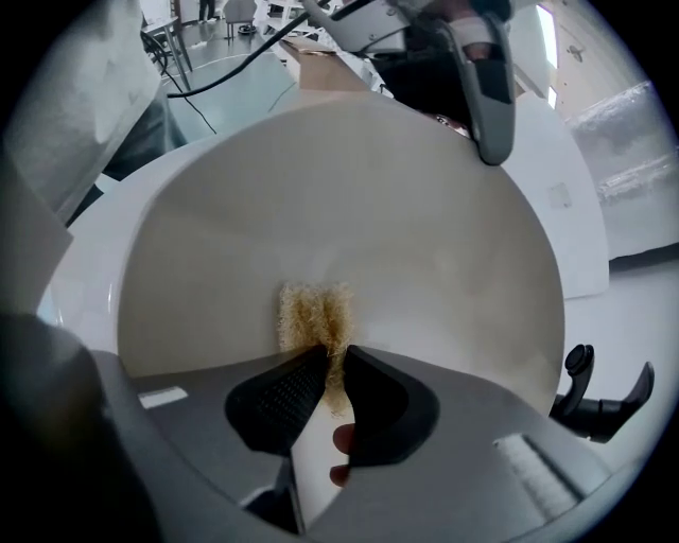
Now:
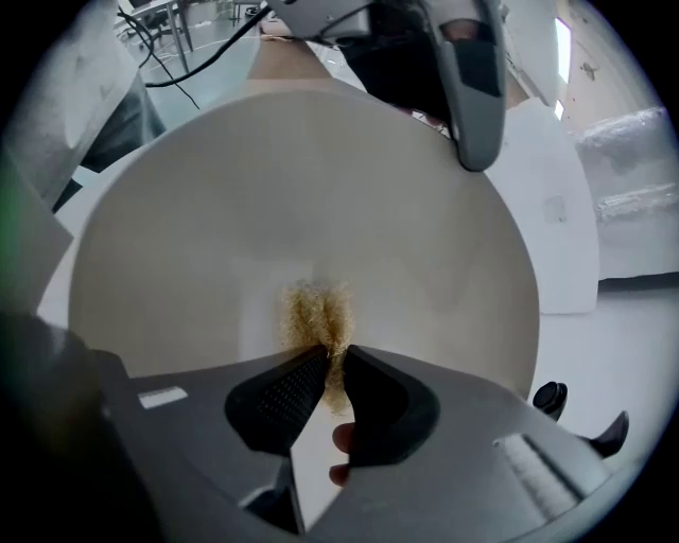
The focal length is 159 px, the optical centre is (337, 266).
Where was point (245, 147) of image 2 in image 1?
[299, 147]
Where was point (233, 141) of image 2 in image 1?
[287, 141]
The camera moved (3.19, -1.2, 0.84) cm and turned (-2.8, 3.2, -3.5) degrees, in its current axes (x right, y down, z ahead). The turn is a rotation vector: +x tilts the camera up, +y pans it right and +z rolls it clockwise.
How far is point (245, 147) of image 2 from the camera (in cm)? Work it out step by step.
Same point in image 1: (299, 147)
Lens distortion: too large to triangulate
Depth: about 7.8 cm
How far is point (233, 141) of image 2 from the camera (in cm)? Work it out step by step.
Same point in image 1: (287, 141)
Lens distortion: too large to triangulate
Depth: about 7.4 cm
